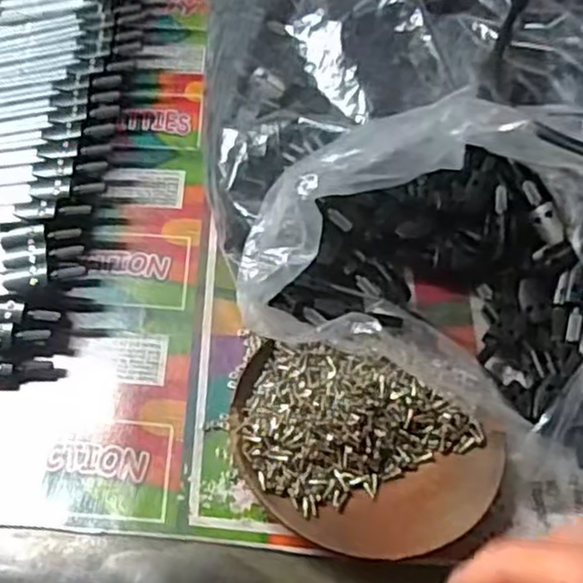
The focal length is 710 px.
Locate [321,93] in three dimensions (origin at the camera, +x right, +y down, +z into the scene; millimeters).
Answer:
(14, -107, 403)

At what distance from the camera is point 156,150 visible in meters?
0.426

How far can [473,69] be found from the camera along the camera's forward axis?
392 millimetres

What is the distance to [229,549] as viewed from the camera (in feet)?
0.961

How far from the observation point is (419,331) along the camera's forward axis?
34.9cm

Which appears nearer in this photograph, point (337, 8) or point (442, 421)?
point (442, 421)

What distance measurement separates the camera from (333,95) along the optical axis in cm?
40.2

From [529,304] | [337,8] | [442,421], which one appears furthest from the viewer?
[337,8]

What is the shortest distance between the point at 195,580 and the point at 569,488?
171mm

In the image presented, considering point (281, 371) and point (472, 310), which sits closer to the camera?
point (281, 371)

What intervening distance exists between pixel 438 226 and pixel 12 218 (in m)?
0.222

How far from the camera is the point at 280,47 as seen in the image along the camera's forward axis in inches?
16.19

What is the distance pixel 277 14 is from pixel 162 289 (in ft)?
0.574

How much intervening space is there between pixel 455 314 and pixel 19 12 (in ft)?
1.099

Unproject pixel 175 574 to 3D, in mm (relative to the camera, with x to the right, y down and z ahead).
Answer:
(-48, 118, 283)

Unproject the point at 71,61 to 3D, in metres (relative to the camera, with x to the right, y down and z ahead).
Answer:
(-0.133, -0.138, 0.418)

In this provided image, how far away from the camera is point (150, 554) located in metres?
0.286

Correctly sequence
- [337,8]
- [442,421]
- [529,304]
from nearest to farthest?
[442,421] → [529,304] → [337,8]

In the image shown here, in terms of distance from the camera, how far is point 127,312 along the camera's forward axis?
35.9cm

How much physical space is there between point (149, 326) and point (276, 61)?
168mm

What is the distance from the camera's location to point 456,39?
409 mm

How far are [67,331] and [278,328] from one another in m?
0.111

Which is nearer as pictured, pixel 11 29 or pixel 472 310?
pixel 472 310
